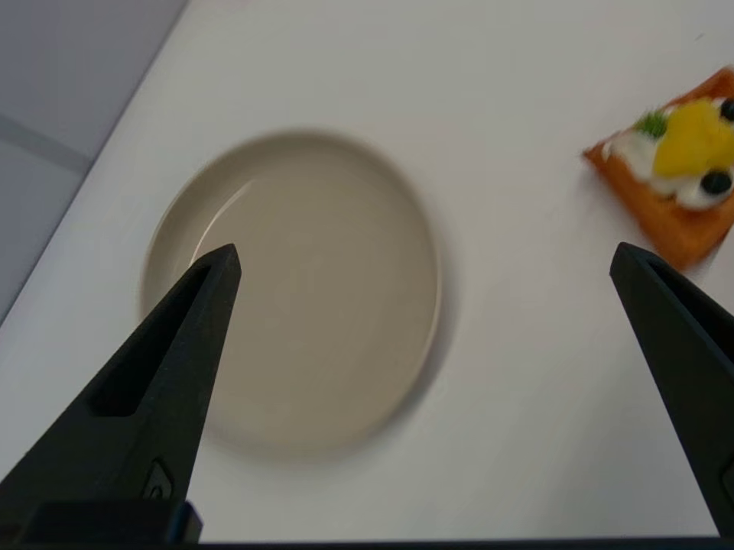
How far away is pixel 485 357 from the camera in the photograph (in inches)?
11.66

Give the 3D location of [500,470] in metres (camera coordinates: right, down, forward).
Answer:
(0.078, 0.114, 0.281)

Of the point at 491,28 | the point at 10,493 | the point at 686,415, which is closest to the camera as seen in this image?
the point at 10,493

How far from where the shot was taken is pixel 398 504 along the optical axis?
0.972 feet

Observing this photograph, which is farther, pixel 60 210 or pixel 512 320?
pixel 60 210

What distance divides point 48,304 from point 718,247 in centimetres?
48.7

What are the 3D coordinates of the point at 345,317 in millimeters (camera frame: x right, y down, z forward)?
(-13, 28, 326)

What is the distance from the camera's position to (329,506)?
310mm

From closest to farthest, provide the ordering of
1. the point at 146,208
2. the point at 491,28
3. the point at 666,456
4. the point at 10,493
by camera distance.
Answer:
the point at 10,493 < the point at 666,456 < the point at 491,28 < the point at 146,208

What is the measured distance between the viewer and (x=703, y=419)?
84 mm

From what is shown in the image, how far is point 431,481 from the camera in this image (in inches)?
11.51

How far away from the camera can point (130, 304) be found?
393mm

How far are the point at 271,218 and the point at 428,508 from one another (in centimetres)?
21.9

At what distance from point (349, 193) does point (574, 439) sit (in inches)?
8.20

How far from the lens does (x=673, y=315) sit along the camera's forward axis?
9.2 cm

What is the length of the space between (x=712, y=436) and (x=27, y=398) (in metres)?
0.470

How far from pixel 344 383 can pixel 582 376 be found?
0.475 feet

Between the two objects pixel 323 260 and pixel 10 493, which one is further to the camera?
pixel 323 260

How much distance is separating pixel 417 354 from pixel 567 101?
18.8cm

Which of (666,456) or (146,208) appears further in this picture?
(146,208)

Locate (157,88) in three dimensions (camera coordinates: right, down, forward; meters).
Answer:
(-0.176, -0.157, 0.427)

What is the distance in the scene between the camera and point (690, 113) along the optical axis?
23.7 centimetres

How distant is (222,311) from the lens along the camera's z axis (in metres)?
0.110
